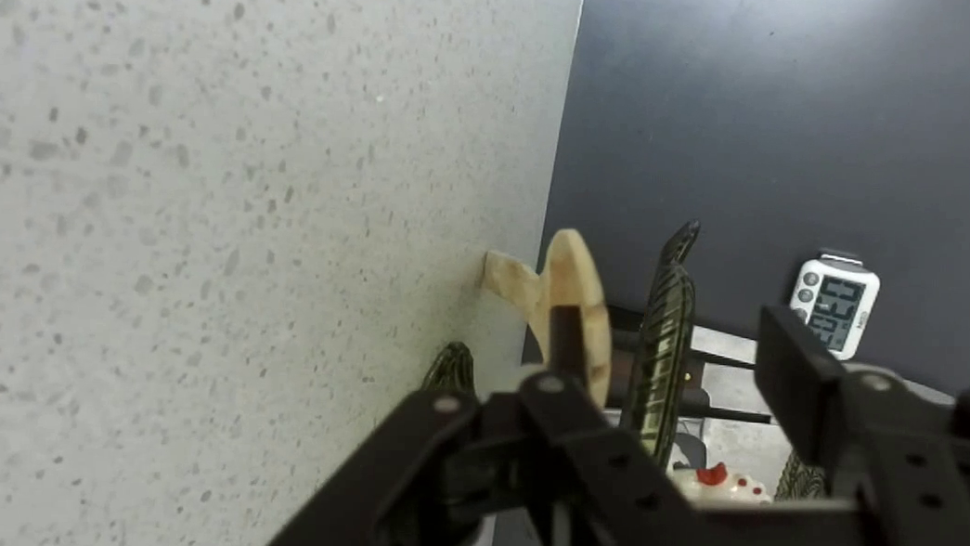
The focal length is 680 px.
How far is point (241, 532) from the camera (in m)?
0.204
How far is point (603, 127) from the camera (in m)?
0.581
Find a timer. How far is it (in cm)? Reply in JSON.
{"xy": [834, 306], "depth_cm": 55.9}
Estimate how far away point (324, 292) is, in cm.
22.2
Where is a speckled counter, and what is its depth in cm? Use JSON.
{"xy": [224, 162], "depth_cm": 15.8}
